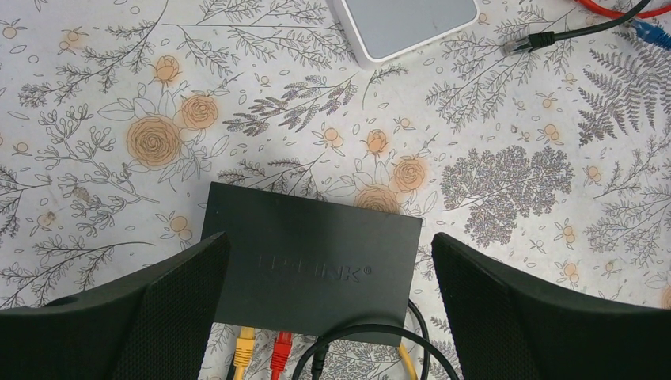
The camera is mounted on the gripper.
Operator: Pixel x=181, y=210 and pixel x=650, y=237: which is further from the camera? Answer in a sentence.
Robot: Between pixel x=650, y=237 and pixel x=181, y=210, the one that lies farther from the camera is pixel x=650, y=237.
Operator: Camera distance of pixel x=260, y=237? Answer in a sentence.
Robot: The distance from the camera to pixel x=260, y=237 comes out to 0.244 m.
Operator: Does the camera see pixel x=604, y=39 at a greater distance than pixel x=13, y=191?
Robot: yes
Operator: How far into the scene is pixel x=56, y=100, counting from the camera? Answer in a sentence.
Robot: The distance from the camera to pixel x=56, y=100 comes out to 0.247 m.
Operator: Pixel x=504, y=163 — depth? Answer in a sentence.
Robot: Looking through the camera, pixel x=504, y=163 is about 0.303 m away.
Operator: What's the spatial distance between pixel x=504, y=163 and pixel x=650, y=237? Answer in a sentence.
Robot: In the real scene, pixel x=504, y=163 and pixel x=650, y=237 are separated by 0.174 m, point to point.
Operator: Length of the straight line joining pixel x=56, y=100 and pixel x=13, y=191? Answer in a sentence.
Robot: The real-world distance between pixel x=56, y=100 and pixel x=13, y=191 is approximately 0.072 m.
